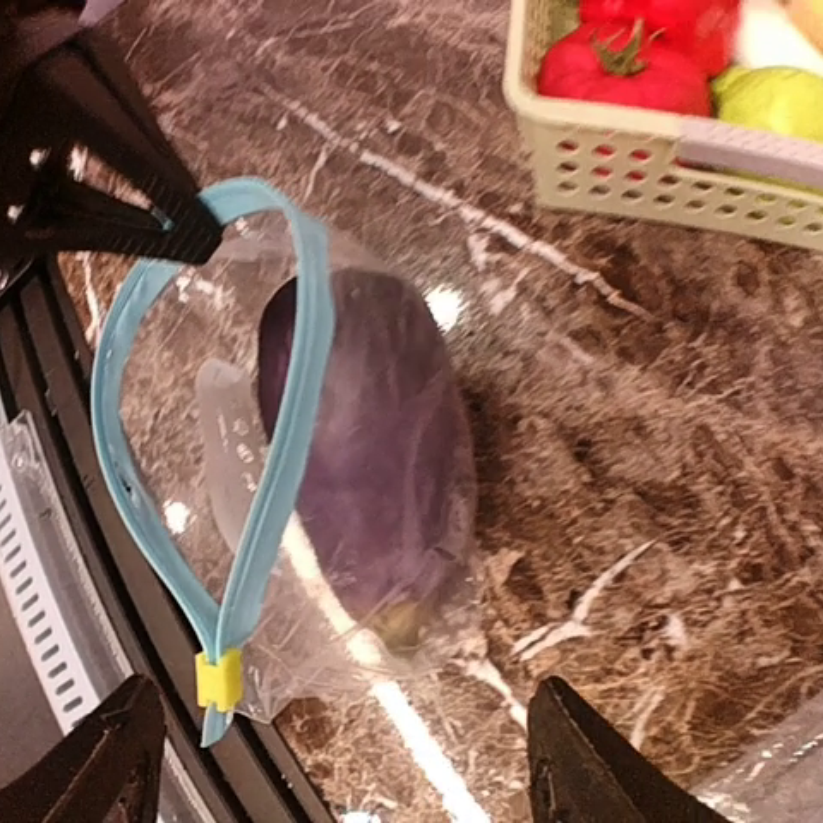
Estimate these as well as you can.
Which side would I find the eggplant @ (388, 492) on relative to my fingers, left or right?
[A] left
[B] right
B
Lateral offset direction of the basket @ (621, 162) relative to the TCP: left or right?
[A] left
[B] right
B
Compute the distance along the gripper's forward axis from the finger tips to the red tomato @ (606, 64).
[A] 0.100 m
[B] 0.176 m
B
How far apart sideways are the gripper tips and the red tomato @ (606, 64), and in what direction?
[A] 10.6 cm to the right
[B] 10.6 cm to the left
A
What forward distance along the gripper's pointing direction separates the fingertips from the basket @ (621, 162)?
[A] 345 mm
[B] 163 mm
B
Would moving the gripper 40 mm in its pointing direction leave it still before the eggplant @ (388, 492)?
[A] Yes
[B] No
A
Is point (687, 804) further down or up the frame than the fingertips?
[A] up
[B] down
B
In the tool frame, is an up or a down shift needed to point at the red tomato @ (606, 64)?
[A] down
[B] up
B
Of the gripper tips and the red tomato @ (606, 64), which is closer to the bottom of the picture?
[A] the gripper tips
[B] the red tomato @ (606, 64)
A
